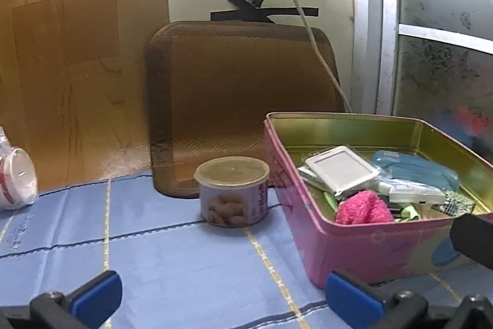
**In photo terms, if a rope tied to the pink tin box at pixel [386, 247] is pulled rightwards, does the pink tin box at pixel [386, 247] move away from the centre or toward the centre?**
away from the centre

**For someone being photographed and looking back at this camera, is the pink tin box at pixel [386, 247] on their right or left?**
left

**Pushing the white card holder at pixel [345, 171] leftward: does that bring it nearer the image centre?**
yes

**Which way should the blue pouch slide to get farther from the centre of the photo, left or right?**
right

